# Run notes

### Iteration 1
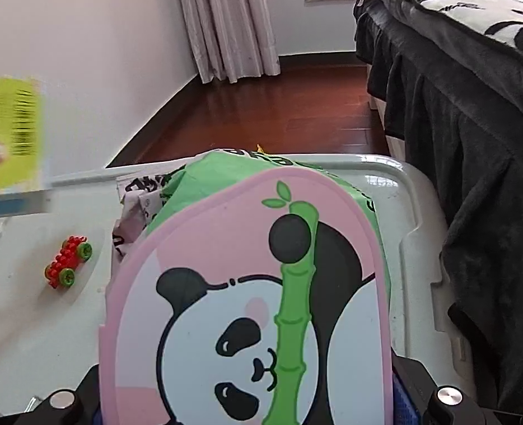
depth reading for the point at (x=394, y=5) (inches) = 19
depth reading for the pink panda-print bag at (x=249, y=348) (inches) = 3

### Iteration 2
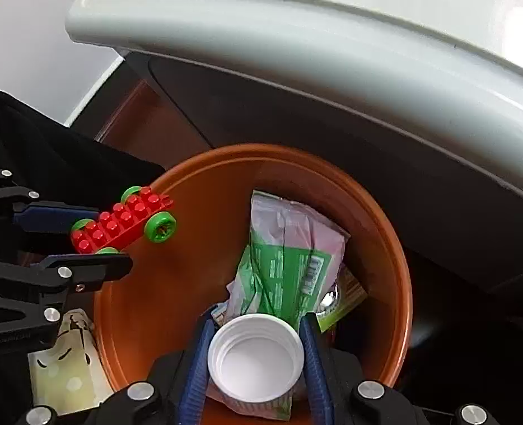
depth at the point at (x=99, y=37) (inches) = 11
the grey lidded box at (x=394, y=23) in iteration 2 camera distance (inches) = 7
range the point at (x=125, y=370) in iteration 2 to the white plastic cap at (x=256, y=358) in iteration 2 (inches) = 6
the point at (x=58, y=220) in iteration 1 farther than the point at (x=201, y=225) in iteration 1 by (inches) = 14
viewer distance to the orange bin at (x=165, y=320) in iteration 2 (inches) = 12
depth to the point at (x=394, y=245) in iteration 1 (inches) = 12
